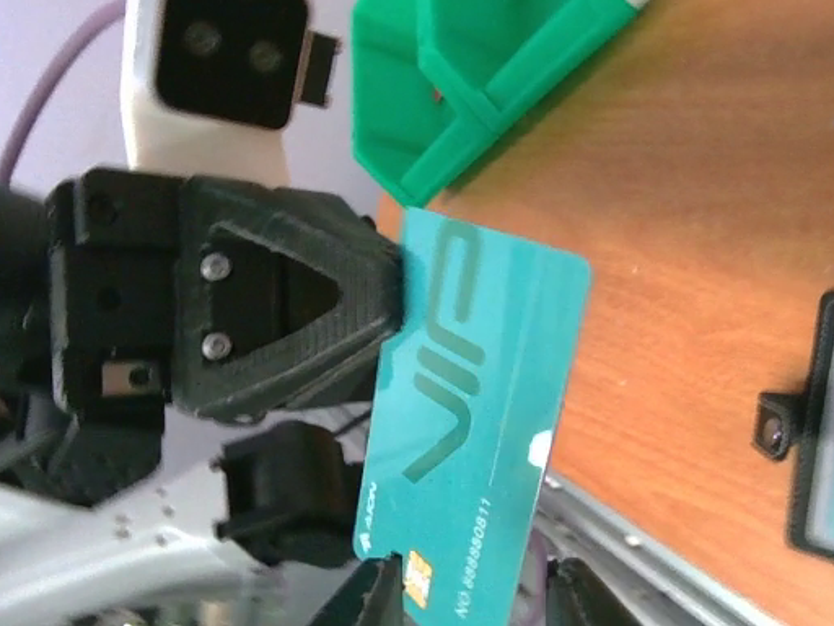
how much do i slide the jaws over and up or down so they're lined up on the card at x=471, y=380
Answer: left by 0.1 cm / up by 1.8 cm
How much more must the gripper move forward for its fingers to be level with the card?
Answer: about 3.4 cm
